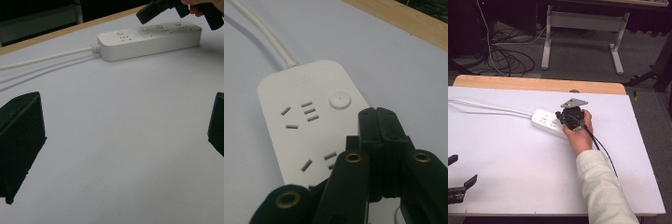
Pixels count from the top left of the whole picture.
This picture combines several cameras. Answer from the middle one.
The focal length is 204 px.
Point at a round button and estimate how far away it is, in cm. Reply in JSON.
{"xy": [339, 100], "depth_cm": 13.9}
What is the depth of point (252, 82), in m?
0.19
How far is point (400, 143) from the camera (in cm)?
7.0
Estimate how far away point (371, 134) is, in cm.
7.6
